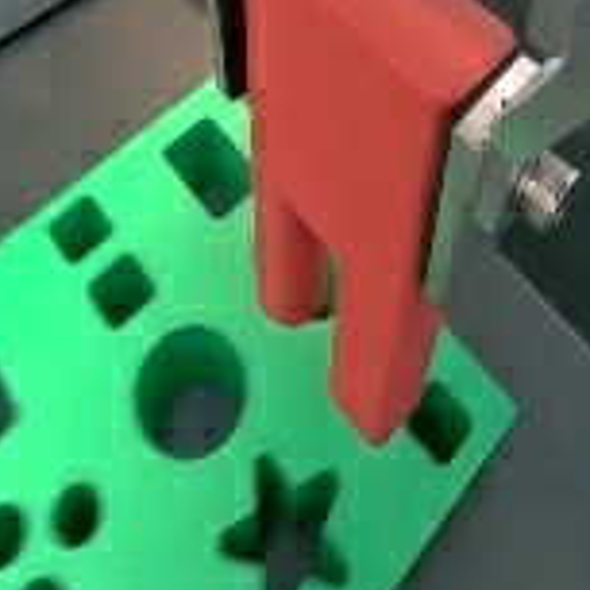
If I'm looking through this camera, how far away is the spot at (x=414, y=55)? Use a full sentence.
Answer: Along the camera's viewing axis, the spot at (x=414, y=55) is 111 millimetres out.
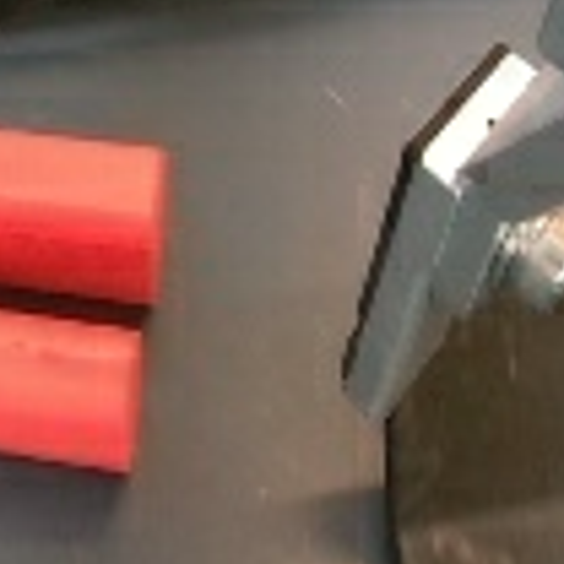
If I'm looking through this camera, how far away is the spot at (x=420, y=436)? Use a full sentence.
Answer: Along the camera's viewing axis, the spot at (x=420, y=436) is 181 millimetres out.
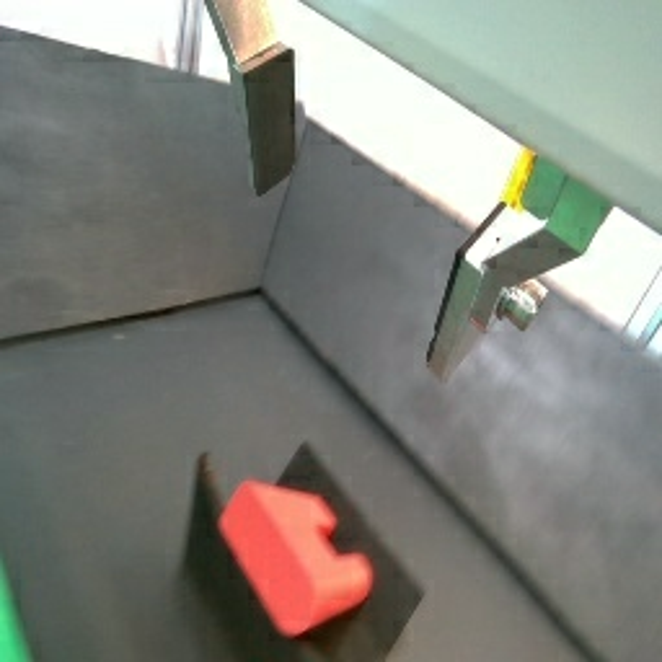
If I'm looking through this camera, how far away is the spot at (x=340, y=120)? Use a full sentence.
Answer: Along the camera's viewing axis, the spot at (x=340, y=120) is 668 millimetres out.
